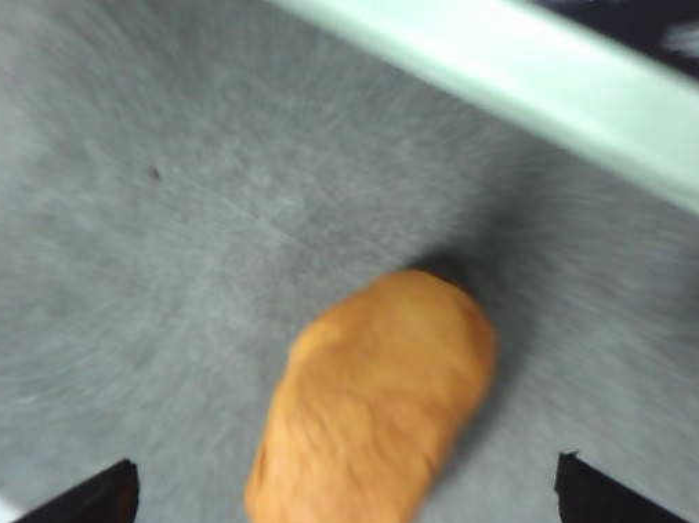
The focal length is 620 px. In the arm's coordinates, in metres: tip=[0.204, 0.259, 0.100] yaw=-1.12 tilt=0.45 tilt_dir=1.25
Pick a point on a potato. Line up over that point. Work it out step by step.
Potato: pixel (370, 421)
Spot straight below the gripper: (392, 441)
Gap right in the picture ≈ -0.005 m
Gap up in the picture ≈ 0.005 m
Picture right, in the arm's axes = (cos(yaw), sin(yaw)) = (cos(-1.12), sin(-1.12)) = (0.436, -0.900)
Picture up, in the arm's axes = (-sin(yaw), cos(yaw)) = (0.900, 0.436)
Move = gap right · picture right + gap up · picture up = -0.005 · (0.436, -0.900) + 0.005 · (0.900, 0.436) = (0.002, 0.007) m
Goal = tip + move = (0.204, 0.259) + (0.002, 0.007) = (0.206, 0.266) m
Length of the move = √(0.002² + 0.007²) = 0.007 m
Lined up already (within 0.02 m)? 0.007 < 0.02, so yes
